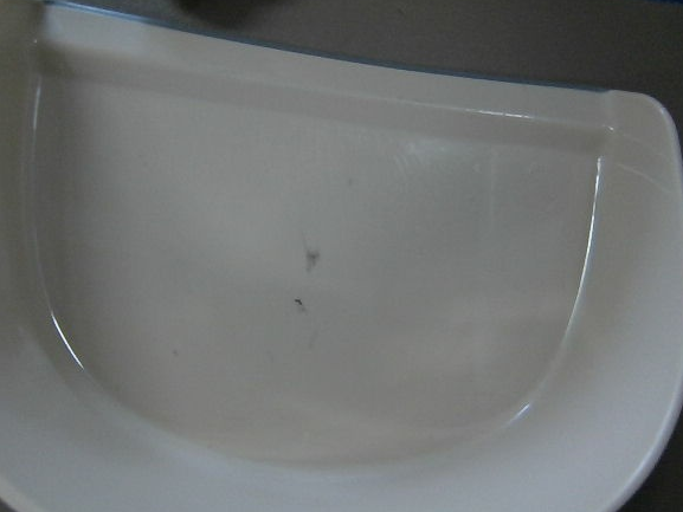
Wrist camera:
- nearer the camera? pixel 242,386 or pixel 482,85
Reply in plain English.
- Looking at pixel 242,386 and pixel 482,85, the camera sits closer to pixel 242,386.
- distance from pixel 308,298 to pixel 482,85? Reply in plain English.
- The estimated distance from pixel 482,85 to pixel 308,298 is 11.1 cm.
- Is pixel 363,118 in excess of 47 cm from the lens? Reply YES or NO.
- NO
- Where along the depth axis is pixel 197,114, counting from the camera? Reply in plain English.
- The distance between the lens and pixel 197,114 is 20.4 cm.
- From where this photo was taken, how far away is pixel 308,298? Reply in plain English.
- Pixel 308,298 sits 19.6 cm from the camera.
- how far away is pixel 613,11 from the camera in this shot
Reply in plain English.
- The distance between the lens and pixel 613,11 is 23.8 cm.
